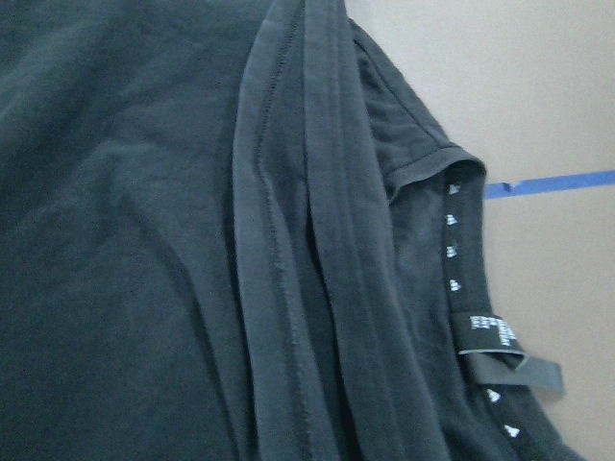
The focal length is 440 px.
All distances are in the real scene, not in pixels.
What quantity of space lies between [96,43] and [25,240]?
12.6 centimetres

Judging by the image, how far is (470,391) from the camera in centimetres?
22.1

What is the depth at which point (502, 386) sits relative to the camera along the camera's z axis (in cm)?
22.1

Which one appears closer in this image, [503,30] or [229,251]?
[229,251]

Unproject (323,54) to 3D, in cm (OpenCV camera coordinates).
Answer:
(0.9, -11.1, 28.2)

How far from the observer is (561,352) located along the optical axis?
24.4 cm

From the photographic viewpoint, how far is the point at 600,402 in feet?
0.771

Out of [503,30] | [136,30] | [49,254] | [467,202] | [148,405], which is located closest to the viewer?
[148,405]

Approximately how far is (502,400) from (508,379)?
0.011 meters

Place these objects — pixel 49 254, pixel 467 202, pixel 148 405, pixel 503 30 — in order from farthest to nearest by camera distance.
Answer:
pixel 503 30 → pixel 467 202 → pixel 49 254 → pixel 148 405

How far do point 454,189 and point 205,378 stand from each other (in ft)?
0.577

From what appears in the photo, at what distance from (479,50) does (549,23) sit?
0.067 m

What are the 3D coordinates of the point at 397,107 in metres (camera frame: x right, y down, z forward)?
(0.056, -0.077, 0.279)

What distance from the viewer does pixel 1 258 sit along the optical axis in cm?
22.9

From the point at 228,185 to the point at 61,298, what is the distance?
10.5 cm

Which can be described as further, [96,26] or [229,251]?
[96,26]

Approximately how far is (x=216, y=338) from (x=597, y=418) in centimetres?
20.2

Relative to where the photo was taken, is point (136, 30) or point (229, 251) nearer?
point (229, 251)

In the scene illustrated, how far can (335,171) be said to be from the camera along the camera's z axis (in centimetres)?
25.4

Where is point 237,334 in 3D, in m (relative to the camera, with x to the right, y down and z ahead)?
(-0.036, 0.054, 0.225)

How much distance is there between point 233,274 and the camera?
23.7 cm

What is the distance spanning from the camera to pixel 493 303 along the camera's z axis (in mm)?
253

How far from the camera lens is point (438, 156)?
0.838ft
